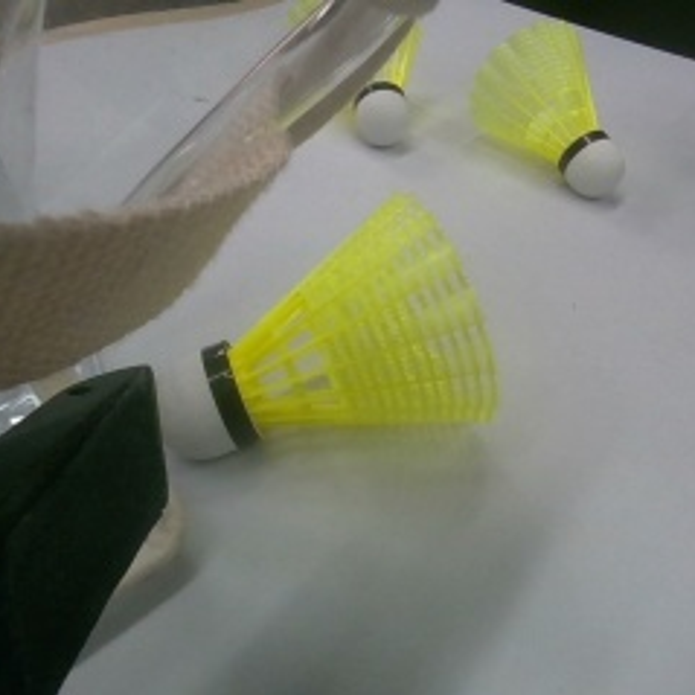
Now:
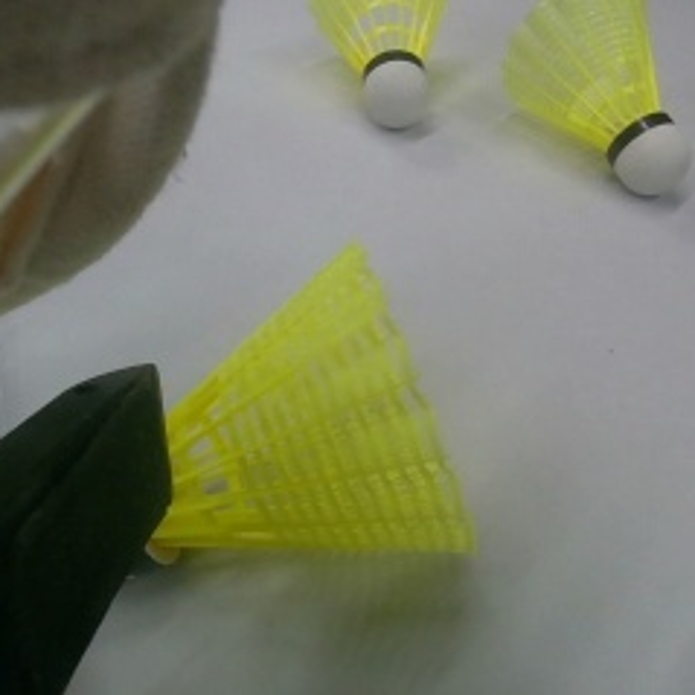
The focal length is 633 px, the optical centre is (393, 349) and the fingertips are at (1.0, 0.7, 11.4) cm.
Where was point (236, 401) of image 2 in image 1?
[321, 301]
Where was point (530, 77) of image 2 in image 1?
[494, 104]
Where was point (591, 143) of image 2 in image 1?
[545, 158]
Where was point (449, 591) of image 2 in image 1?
[471, 462]
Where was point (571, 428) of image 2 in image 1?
[550, 357]
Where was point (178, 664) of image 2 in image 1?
[268, 516]
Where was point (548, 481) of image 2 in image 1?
[536, 390]
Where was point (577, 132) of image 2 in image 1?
[533, 148]
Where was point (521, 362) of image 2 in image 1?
[506, 313]
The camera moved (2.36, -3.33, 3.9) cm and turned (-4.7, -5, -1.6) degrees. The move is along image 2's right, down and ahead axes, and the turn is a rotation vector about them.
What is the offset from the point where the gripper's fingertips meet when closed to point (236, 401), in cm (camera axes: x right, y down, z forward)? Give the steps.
Match in image 1: (321, 301)
Lens distortion: small
With the camera's turn undone = (321, 301) rotated by (4.7, 5, 1.6) degrees = (378, 248)
Shift in y = 248 - 401 = -153 px
Pixels from centre = 248 - 349 = -101 px
Depth = (focal length × move down - pixels from centre × move ahead) / shift = (633 × (-3.33) - (-101) × 3.9) / (-153) = (-2107.89 - (-393.9)) / (-153) = -1713.99 / (-153) = 11.2 cm
Right of the camera = (x - centre x) × depth / focal length = (236 - 393) × 11.2 / 633 = -2.8 cm
Down from the camera = (y - centre y) × depth / focal length = (401 - 349) × 11.2 / 633 = 0.9 cm
From the fingertips = (right, down, depth) - fingertips = (-2.8, 0.9, 11.2) - (1.0, 0.7, 11.4) = (-3.8, 0.2, -0.2) cm
If I closed now, would that point be between the fingertips? maybe
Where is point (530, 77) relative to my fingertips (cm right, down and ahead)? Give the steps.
Match in image 1: (494, 104)
Lens distortion: small
With the camera's turn undone = (494, 104) rotated by (4.7, 5, 1.6) degrees = (564, 41)
Shift in y = 41 - 77 = -36 px
Pixels from centre = 41 - 349 = -308 px
Depth = (focal length × move down - pixels from centre × move ahead) / shift = (633 × (-3.33) - (-308) × 3.9) / (-36) = (-2107.89 - (-1201.2)) / (-36) = -906.69 / (-36) = 25.2 cm
Right of the camera = (x - centre x) × depth / focal length = (530 - 393) × 25.2 / 633 = 5.5 cm
Down from the camera = (y - centre y) × depth / focal length = (77 - 349) × 25.2 / 633 = -10.8 cm
From the fingertips = (right, down, depth) - fingertips = (5.5, -10.8, 25.2) - (1.0, 0.7, 11.4) = (4.5, -11.5, 13.8) cm
If I closed now, would that point be between the fingertips? no
